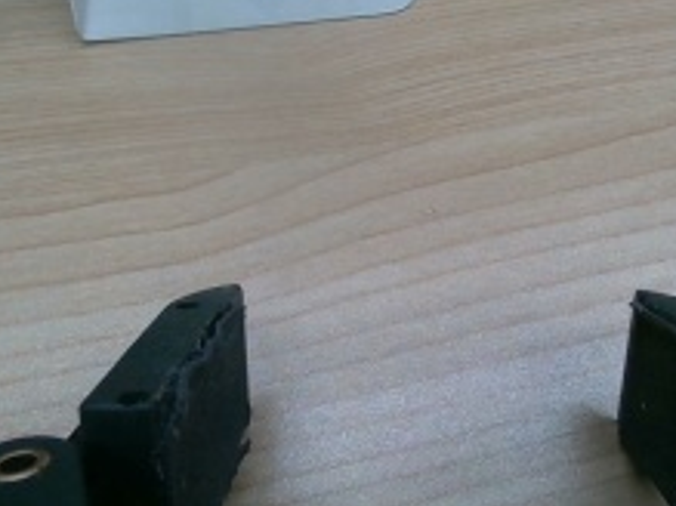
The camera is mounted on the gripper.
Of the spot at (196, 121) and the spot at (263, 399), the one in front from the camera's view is the spot at (263, 399).
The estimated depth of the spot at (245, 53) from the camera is 166 mm.
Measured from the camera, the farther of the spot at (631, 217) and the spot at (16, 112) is the spot at (16, 112).
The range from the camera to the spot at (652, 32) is 168 mm.
